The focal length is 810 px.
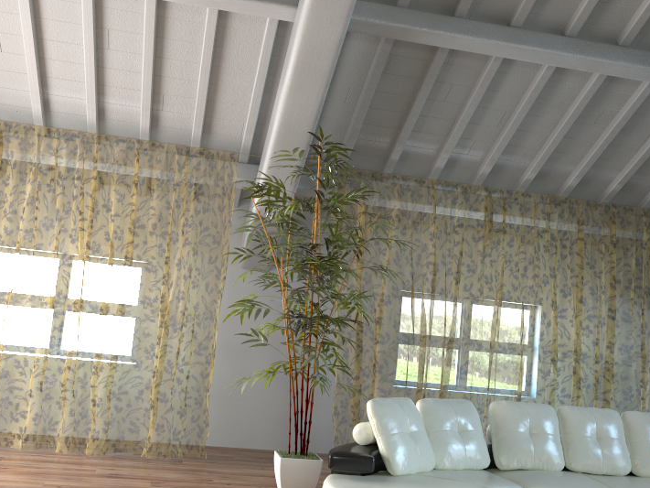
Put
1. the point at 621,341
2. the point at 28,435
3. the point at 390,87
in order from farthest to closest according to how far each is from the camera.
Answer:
the point at 28,435 → the point at 621,341 → the point at 390,87

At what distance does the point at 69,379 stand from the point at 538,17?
10.2m

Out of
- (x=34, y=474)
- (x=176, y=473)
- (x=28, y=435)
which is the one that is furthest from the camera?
(x=28, y=435)

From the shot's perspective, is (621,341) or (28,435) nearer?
(621,341)

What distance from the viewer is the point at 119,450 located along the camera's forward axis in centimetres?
1288

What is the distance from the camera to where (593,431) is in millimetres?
5273

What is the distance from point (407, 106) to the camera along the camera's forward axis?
21.7 feet

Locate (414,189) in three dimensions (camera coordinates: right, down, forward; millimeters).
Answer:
(1414, -853, 12753)

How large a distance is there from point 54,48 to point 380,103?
2.55 metres

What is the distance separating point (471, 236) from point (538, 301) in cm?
145

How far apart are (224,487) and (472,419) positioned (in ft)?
5.96

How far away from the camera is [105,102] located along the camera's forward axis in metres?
6.57

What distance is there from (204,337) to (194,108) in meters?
7.23

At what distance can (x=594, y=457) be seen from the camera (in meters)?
5.18

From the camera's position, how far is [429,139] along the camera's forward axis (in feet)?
22.8

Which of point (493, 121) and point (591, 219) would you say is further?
point (591, 219)

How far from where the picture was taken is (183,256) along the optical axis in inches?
497

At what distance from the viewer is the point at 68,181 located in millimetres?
14386

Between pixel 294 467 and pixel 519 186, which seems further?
pixel 519 186

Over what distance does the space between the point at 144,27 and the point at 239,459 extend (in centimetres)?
360

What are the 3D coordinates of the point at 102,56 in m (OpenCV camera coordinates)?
(-1.68, -1.42, 6.14)

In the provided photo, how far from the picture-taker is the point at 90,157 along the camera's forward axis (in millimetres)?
14022

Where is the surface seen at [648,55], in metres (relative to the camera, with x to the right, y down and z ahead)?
(2.39, -1.39, 5.93)
